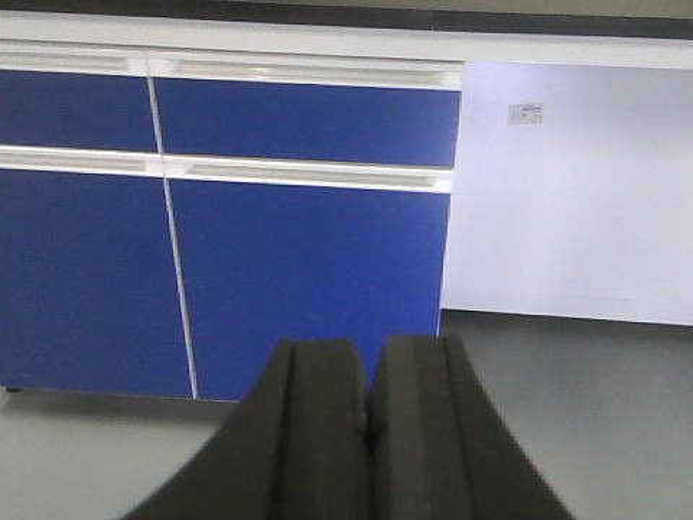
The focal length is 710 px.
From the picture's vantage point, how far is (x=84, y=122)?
3.067 ft

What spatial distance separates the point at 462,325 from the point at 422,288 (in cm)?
43.9

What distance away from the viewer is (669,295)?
138.2 cm

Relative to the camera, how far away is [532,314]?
56.72 inches

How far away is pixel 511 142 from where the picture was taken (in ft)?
4.064

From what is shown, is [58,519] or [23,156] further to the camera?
[58,519]

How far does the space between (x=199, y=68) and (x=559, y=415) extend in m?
0.834

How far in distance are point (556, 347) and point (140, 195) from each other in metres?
0.831

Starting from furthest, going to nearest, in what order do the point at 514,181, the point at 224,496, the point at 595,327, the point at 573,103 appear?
1. the point at 595,327
2. the point at 514,181
3. the point at 573,103
4. the point at 224,496

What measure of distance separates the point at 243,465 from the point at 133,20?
0.846m

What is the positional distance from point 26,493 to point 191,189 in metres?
0.562

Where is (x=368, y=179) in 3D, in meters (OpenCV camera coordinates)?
(0.030, -0.106, 0.934)

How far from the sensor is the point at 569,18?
770 millimetres

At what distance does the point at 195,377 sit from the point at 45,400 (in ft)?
1.035

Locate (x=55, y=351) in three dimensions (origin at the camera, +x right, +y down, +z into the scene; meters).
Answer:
(-0.463, 0.145, 1.176)

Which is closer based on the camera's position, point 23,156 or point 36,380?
point 23,156

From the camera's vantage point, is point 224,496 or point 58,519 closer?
point 224,496

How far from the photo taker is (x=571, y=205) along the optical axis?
1298 mm

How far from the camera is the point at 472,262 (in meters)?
1.393

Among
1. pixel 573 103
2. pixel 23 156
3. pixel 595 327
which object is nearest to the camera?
pixel 23 156

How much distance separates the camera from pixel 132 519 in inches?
2.82

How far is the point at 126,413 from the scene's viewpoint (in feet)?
4.199

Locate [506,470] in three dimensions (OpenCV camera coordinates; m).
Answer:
(0.018, 0.023, 0.081)
